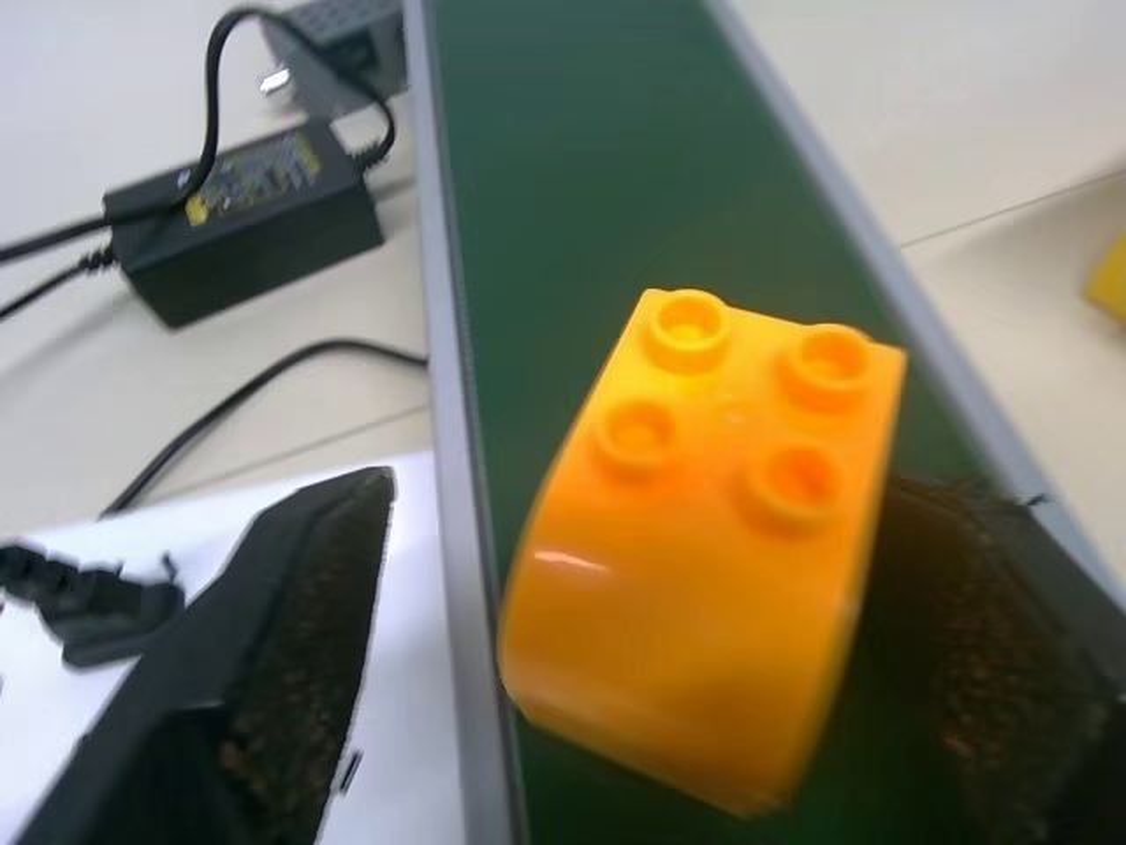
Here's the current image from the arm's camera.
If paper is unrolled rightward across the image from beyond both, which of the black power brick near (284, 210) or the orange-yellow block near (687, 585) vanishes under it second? The orange-yellow block
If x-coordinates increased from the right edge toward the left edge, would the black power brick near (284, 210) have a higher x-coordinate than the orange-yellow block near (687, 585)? Yes
